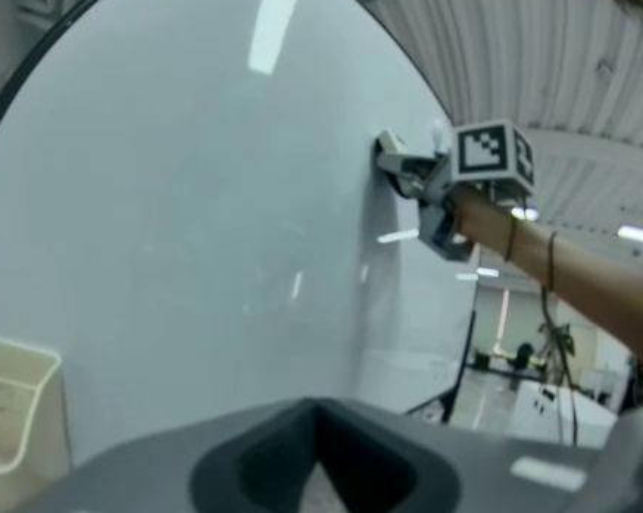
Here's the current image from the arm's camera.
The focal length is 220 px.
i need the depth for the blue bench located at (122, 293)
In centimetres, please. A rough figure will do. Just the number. not found
Any whiteboard in view? yes
What's the straight distance from the surface at (246, 391) over to the surface at (261, 105)? In centimetres, please. A rough figure will do. Just the number. 31
What's the distance to the surface at (274, 96) from the camera position? In centimetres, please. A rough figure will do. Just the number. 23
